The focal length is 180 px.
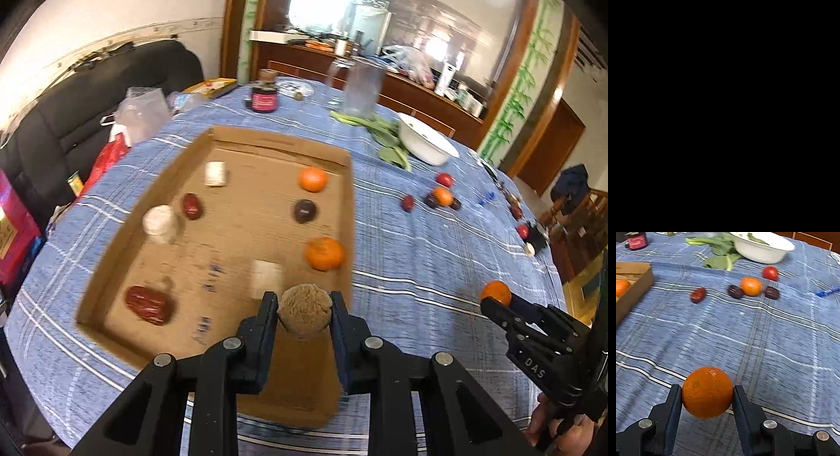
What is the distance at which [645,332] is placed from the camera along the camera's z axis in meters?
0.221

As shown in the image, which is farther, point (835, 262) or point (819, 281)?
point (835, 262)

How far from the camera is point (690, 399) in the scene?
0.346 ft

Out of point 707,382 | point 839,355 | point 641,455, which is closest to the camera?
point 641,455

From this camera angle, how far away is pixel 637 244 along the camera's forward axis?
1.332ft

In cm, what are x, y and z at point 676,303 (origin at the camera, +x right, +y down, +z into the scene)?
(-7.9, -6.3, 26.2)

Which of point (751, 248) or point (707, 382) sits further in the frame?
point (751, 248)

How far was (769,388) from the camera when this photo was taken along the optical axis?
0.184m

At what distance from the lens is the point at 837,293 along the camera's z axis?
320mm

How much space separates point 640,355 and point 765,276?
0.256m

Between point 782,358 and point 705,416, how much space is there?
5.25 inches

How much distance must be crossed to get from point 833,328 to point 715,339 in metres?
0.188

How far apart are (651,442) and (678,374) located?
0.405ft

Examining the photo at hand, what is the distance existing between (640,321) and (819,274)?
39.0cm

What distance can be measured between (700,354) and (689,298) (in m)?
0.108

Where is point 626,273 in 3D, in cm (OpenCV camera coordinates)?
(-19.5, -14.1, 29.1)

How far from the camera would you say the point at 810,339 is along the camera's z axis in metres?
0.232

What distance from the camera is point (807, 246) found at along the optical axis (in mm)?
479

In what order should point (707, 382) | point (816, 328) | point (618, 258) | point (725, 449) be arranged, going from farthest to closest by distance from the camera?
point (618, 258) → point (816, 328) → point (725, 449) → point (707, 382)

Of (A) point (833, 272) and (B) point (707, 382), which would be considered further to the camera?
(A) point (833, 272)

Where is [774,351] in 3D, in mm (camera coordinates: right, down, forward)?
(57, 10, 215)

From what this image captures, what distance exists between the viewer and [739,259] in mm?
368

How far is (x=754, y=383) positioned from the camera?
0.187m
